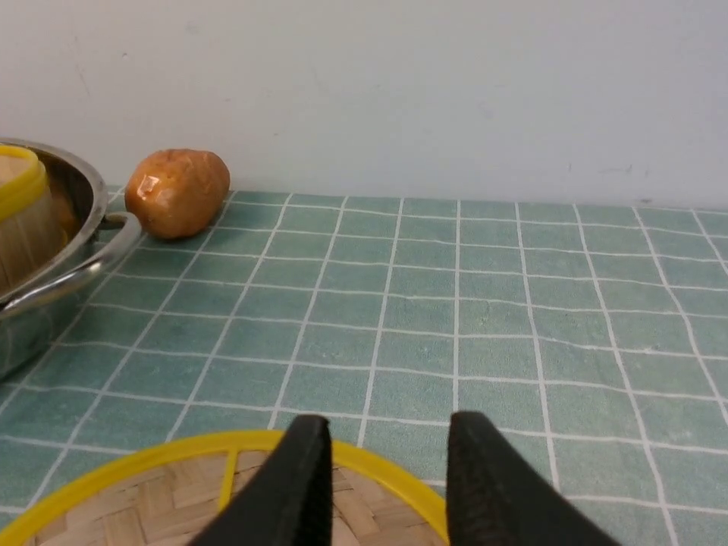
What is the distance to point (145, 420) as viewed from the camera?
1.134ft

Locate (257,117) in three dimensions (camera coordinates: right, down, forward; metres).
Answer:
(-0.083, -0.120, 0.537)

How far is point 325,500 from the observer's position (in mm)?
101

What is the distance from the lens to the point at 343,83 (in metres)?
0.509

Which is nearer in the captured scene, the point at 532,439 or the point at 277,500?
the point at 277,500

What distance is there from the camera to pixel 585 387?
0.359 metres

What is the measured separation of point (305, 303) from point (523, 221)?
0.616ft

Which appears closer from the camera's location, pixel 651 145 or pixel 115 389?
pixel 115 389

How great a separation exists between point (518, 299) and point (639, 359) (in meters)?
0.082

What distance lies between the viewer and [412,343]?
39.8 cm

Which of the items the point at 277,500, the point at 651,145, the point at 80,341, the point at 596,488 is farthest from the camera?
the point at 651,145

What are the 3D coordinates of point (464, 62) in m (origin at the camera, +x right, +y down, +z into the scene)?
(0.071, -0.148, 0.486)

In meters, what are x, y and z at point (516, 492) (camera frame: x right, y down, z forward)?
(0.019, 0.028, 0.087)

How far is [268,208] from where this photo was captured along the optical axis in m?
0.552

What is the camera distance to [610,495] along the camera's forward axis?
300 mm

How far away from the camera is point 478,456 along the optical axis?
0.317 feet

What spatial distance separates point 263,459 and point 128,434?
75mm

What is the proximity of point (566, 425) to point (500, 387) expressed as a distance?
0.040 meters

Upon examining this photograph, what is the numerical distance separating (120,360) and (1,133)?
307 millimetres

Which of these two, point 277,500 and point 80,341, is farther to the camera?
point 80,341

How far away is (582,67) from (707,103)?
3.56 inches

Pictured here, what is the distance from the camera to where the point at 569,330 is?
15.81 inches

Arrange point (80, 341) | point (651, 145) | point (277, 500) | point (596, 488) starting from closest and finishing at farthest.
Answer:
point (277, 500) < point (596, 488) < point (80, 341) < point (651, 145)
